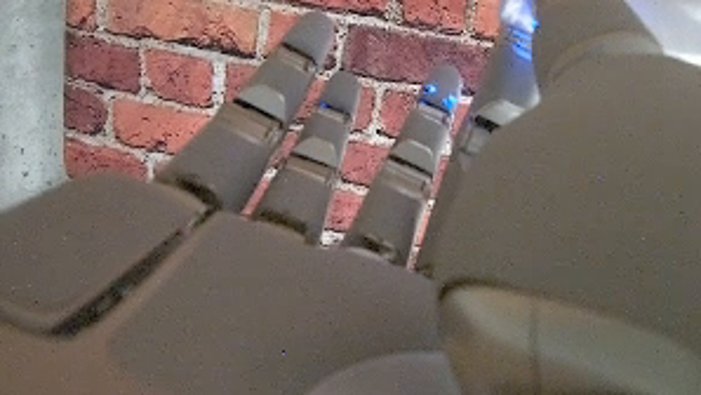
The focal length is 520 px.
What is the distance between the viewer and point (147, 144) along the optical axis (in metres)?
0.74

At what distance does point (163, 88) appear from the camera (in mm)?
704

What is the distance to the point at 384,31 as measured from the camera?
63.0cm

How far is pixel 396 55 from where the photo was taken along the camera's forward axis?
63.7 cm

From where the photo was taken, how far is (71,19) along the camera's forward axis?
68.7 centimetres

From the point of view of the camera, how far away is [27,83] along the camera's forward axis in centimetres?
75.8

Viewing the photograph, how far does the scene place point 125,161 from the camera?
2.477 ft

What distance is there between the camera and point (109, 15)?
0.68 metres

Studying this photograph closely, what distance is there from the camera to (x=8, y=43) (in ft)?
2.38

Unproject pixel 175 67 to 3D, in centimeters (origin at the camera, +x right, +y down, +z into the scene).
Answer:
(-22.2, -15.9, 69.0)
